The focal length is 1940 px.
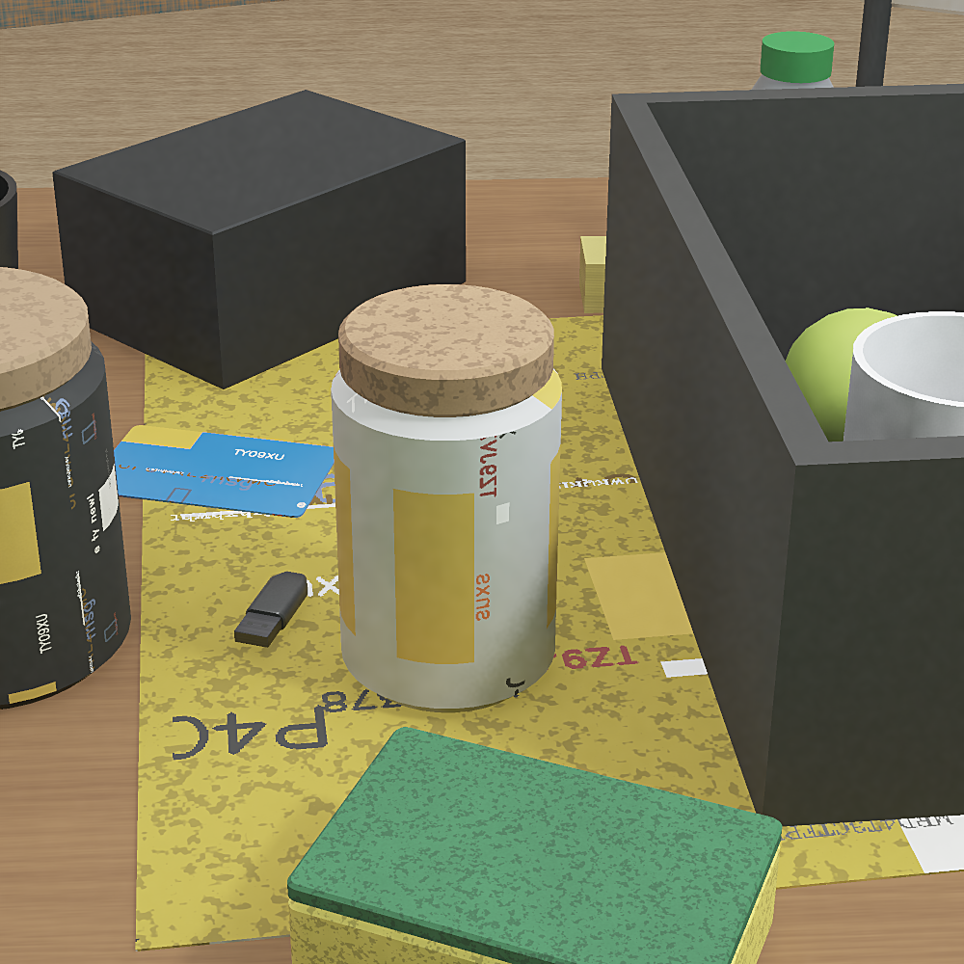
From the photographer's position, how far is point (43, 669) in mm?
601

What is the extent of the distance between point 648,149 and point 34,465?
26.2 cm

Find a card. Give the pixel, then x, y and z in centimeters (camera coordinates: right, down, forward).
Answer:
[220, 470], at (-10.0, -0.4, 73.9)

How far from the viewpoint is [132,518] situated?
0.71 meters

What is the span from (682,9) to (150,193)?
3402mm

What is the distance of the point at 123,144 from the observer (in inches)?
130.73

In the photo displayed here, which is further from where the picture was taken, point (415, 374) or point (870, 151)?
point (870, 151)

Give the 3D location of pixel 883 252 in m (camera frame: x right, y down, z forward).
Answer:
(0.164, -0.094, 0.792)

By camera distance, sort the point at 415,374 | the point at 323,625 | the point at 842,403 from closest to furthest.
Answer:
the point at 415,374
the point at 323,625
the point at 842,403

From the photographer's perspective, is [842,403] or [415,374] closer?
[415,374]

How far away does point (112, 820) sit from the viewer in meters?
0.56

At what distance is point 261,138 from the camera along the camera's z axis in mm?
860

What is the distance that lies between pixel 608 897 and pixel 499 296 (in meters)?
0.20

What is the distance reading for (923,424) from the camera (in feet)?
1.94

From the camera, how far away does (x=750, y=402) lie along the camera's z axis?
54.7 centimetres

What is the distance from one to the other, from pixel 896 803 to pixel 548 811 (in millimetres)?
113

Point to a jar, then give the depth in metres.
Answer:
(446, 495), 0.561 metres

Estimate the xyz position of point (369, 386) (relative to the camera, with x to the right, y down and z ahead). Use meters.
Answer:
(-0.032, -0.028, 0.556)

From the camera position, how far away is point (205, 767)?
58.3cm
